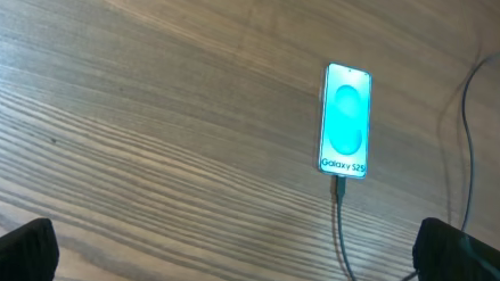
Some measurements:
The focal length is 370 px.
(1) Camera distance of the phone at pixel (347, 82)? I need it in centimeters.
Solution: 49.4 cm
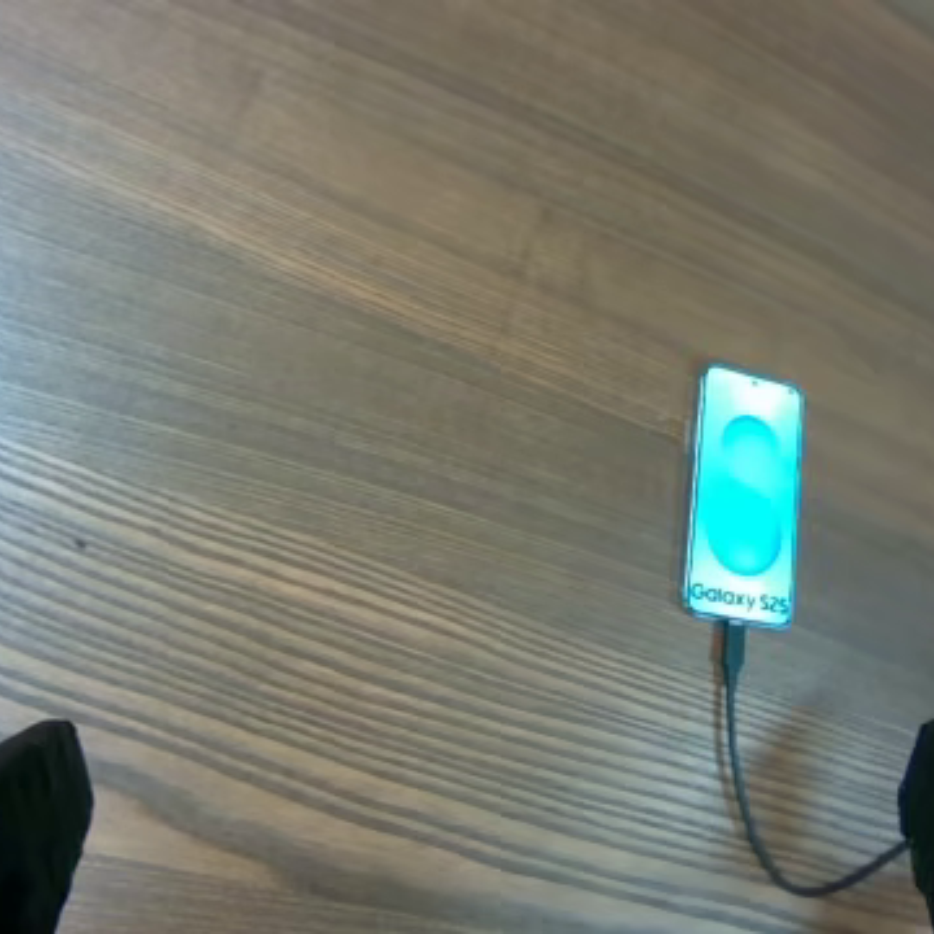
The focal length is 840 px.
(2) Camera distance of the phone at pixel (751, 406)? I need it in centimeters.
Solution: 49.3 cm
